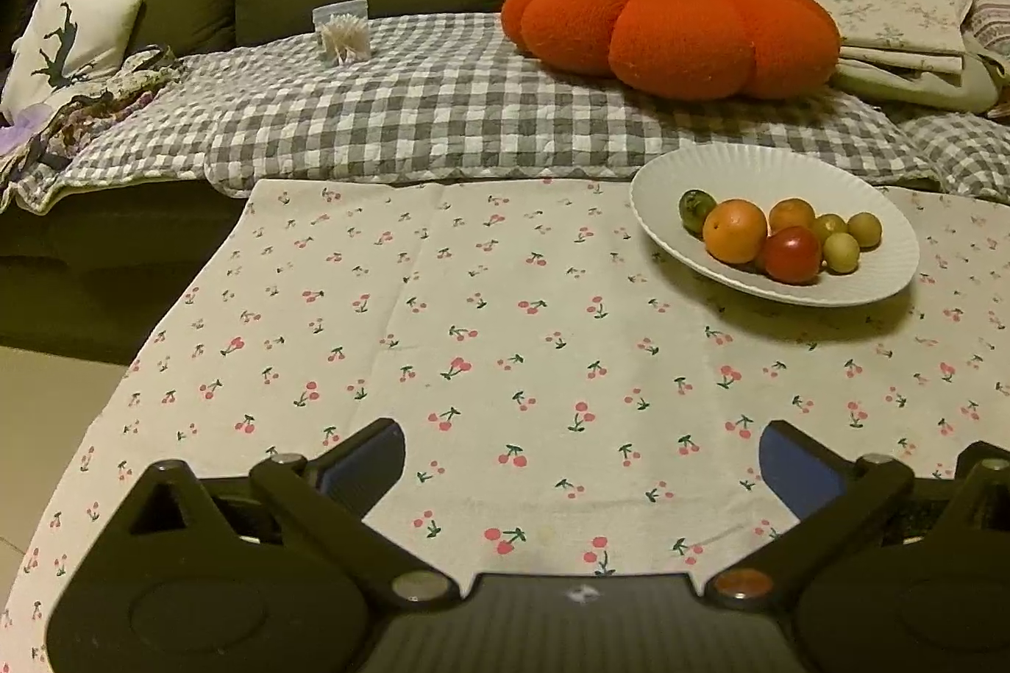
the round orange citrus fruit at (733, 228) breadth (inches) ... 1.6
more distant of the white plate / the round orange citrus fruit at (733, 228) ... white plate
